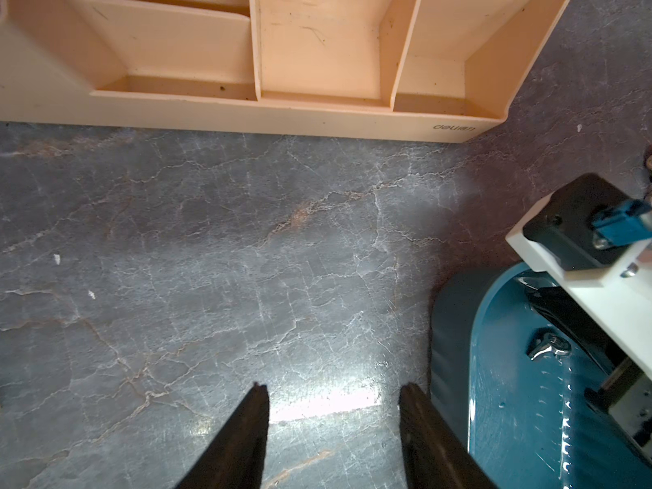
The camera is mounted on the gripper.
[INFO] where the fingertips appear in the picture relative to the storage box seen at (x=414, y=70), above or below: below
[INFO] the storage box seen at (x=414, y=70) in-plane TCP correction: right: 6.3 cm, up: 10.3 cm
